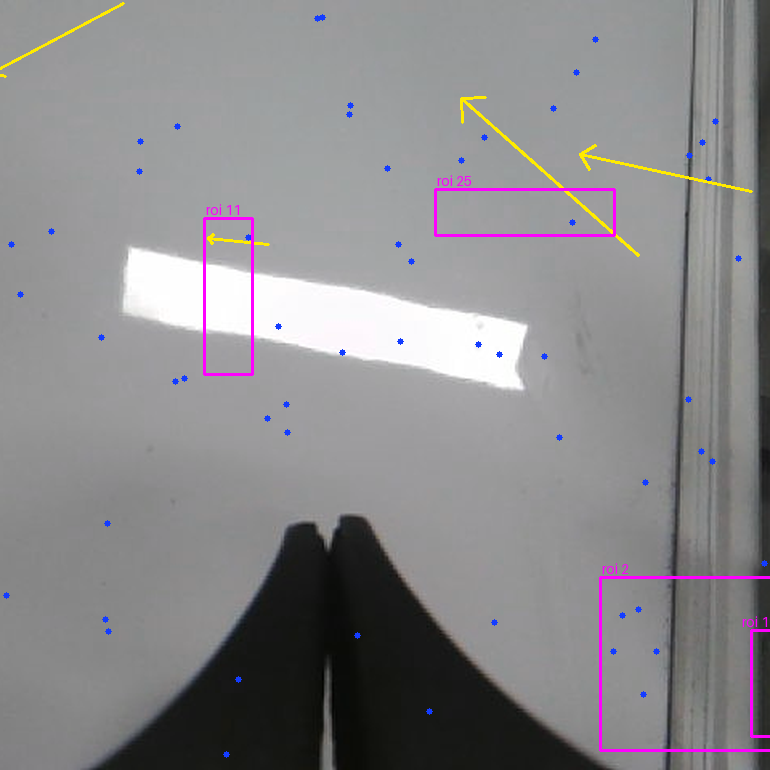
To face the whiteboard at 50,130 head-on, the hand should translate 0.073 meters left and 0.056 meters up.
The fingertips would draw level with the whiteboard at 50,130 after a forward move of 0.120 meters.
